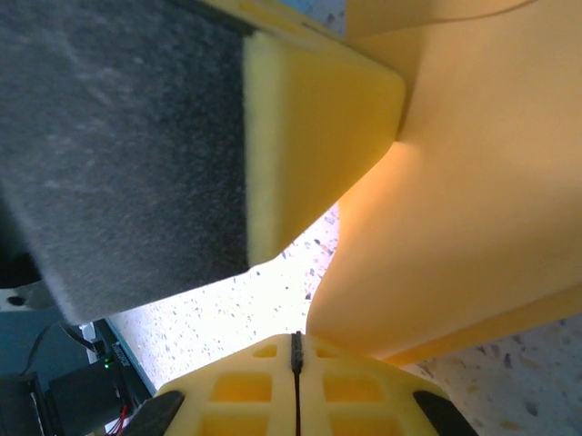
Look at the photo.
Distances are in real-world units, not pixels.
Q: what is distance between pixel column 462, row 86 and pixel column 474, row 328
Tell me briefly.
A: Straight line: 4.6 cm.
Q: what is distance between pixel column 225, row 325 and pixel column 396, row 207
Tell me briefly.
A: Straight line: 11.0 cm.
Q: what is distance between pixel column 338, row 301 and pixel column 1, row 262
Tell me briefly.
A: Straight line: 7.3 cm.
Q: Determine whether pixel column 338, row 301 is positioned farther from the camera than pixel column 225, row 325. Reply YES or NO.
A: NO.
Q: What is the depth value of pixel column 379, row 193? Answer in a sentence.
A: It's roughly 8.0 cm from the lens.
